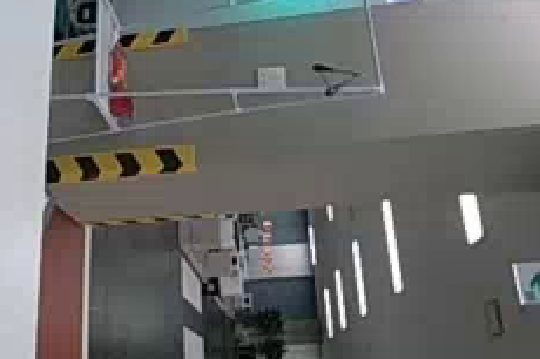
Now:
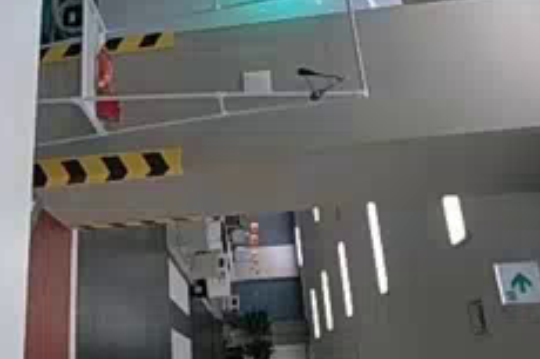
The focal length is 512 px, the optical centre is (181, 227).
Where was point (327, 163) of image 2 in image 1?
[342, 160]
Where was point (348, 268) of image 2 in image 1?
[362, 268]
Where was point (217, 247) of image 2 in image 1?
[230, 245]
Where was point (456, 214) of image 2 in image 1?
[473, 213]
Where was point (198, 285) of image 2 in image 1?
[210, 283]
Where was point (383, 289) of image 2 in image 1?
[398, 289]
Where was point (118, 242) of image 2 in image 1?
[131, 240]
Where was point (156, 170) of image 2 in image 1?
[169, 166]
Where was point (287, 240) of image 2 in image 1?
[301, 239]
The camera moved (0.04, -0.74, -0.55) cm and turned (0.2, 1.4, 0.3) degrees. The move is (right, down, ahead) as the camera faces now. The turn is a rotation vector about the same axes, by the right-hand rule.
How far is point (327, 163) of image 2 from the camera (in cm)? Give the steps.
In image 1: (342, 160)
Lens distortion: small
With the camera's turn undone = (342, 160) rotated by (-0.2, -1.4, -0.3) degrees = (328, 161)
Disparity in y = 161 - 163 = -2 px, too small to triangulate
Depth ≈ 230.0 cm
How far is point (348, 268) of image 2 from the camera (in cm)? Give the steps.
In image 1: (362, 268)
Lens distortion: small
With the camera's turn undone = (362, 268) rotated by (-0.2, -1.4, -0.3) degrees = (348, 269)
Disparity in y = 269 - 268 = 1 px, too small to triangulate
Depth ≈ 837.9 cm
